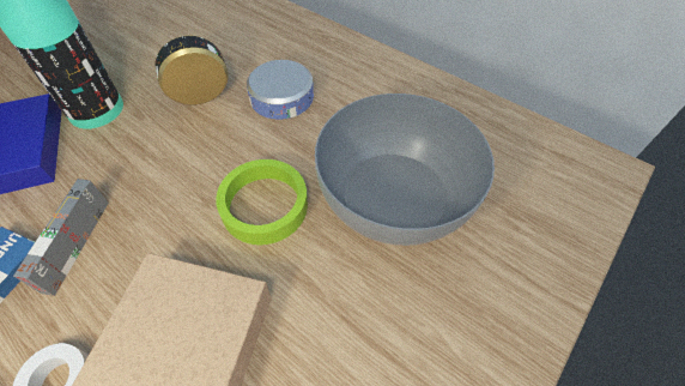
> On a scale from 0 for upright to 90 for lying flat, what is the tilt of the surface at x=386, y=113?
12 deg
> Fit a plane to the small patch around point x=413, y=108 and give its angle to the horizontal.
84 deg
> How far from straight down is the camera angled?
35 deg
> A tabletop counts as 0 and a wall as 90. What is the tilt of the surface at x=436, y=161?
47 deg
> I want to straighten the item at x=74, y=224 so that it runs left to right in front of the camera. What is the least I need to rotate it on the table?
82 deg
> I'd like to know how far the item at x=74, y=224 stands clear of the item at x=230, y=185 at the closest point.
5.0 in
